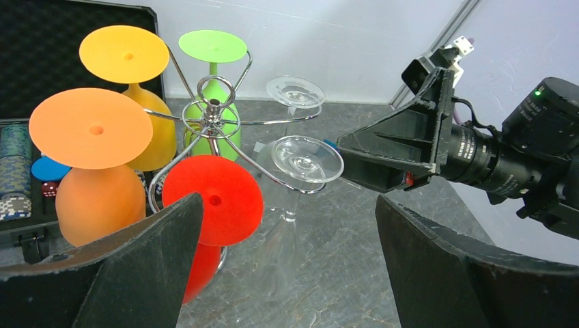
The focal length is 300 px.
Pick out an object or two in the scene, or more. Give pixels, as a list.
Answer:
- red glass (213, 201)

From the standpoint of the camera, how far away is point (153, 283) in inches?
3.78

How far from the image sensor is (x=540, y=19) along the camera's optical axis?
0.720 m

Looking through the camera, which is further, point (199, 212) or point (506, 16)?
point (506, 16)

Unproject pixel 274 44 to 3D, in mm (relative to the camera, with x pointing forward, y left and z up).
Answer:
(766, 52, 313)

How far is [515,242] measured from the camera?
2.613ft

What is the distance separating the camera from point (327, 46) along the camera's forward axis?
0.827 meters

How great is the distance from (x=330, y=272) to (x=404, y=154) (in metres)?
0.396

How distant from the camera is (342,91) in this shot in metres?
0.986

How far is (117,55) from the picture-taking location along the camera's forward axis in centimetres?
27.6

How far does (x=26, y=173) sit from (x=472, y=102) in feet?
3.469

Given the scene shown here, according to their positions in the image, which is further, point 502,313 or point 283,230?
point 283,230

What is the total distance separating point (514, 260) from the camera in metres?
0.073

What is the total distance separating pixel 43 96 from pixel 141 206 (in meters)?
0.399

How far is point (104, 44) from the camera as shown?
0.905 feet

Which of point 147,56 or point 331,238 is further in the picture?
point 331,238

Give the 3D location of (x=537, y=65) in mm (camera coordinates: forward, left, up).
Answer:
(732, -611, 250)

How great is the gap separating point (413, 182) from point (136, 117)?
25.7 centimetres
